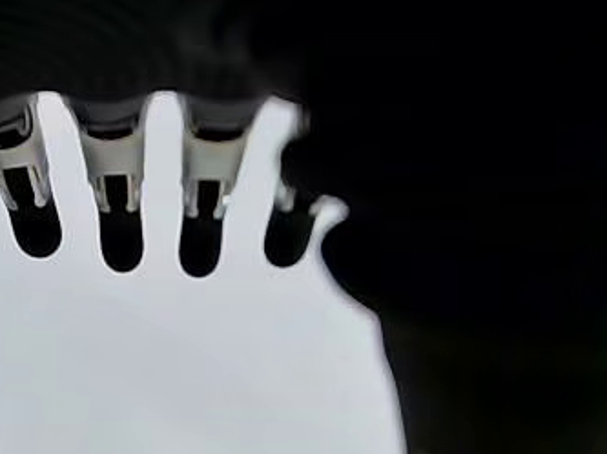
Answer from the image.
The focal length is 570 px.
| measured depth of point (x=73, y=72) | 77 mm. |
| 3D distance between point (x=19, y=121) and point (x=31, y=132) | 10 mm. |
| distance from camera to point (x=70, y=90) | 80 mm. |
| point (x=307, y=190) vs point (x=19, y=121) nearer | Point (x=307, y=190). |
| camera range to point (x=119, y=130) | 138 mm. |
